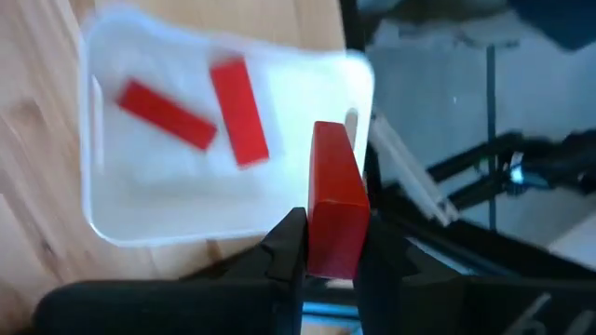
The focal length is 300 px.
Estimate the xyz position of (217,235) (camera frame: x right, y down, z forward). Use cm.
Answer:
(-6.1, 4.8, 22.3)

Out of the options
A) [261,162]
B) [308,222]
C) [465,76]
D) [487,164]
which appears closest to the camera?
[308,222]

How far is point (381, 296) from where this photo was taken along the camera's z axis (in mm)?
68

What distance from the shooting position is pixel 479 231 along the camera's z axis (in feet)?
0.907

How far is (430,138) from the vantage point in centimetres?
125.1

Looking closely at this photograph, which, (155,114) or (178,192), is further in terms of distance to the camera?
(178,192)

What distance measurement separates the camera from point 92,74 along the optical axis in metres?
0.231

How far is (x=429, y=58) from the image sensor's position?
3.697 ft

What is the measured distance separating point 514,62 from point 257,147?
1601 mm

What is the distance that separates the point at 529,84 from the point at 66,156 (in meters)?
1.862

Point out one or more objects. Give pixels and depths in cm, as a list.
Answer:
- red block [336, 181]: 9.2 cm

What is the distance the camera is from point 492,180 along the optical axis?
0.436m

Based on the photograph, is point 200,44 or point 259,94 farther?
point 259,94

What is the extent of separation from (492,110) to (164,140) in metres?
1.540

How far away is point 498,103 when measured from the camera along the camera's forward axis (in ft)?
4.606

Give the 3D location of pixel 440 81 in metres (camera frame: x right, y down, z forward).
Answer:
(0.556, -0.354, 1.191)

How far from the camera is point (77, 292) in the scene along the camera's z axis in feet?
0.114

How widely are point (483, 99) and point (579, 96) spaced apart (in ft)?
2.722
